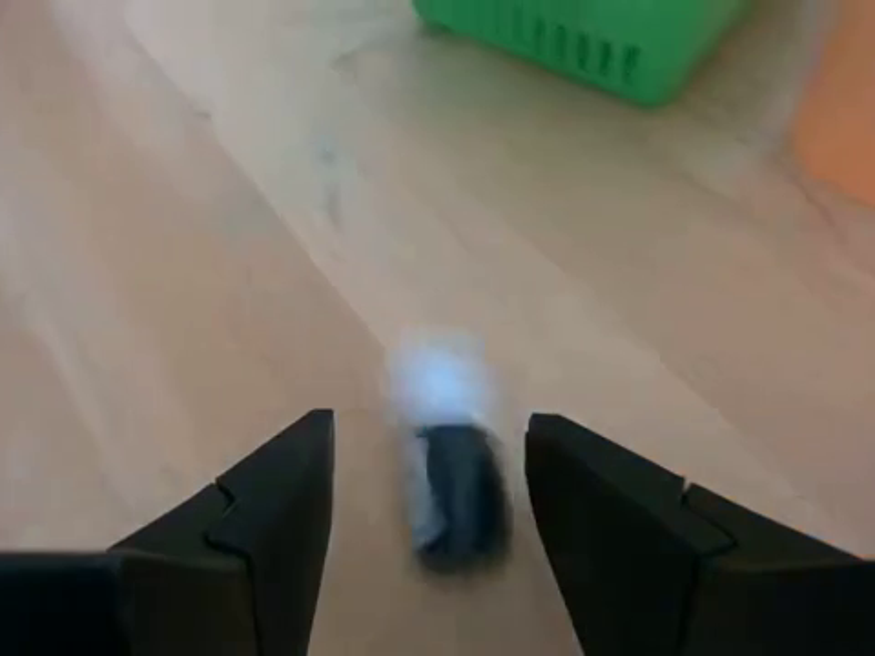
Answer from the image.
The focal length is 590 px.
- the green basket @ (629, 46) height off gripper centerline, wrist view: Up by 2.8 in.
- the green basket @ (629, 46) left/right from fingers: Right by 2.2 in.
- gripper advance needed to reach the green basket @ (629, 46): 2.9 in.
